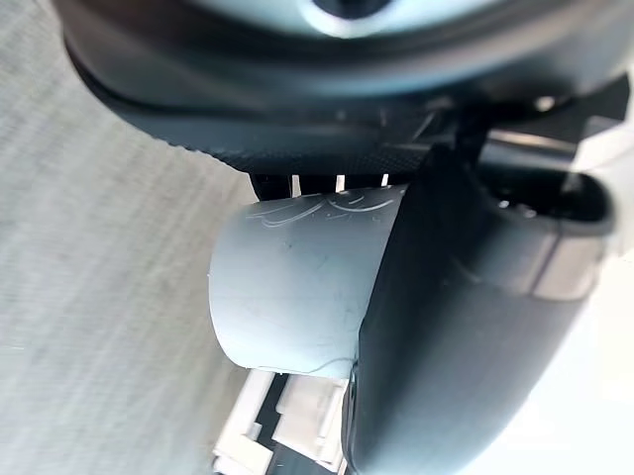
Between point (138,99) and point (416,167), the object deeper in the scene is point (416,167).
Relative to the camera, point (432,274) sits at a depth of 2.1 inches.
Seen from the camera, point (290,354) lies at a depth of 3.7 inches.
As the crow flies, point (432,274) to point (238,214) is 3.1 inches.
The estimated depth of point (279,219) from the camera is 4.0 inches.
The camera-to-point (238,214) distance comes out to 4.3 inches.
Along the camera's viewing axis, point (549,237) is 1.7 inches out.
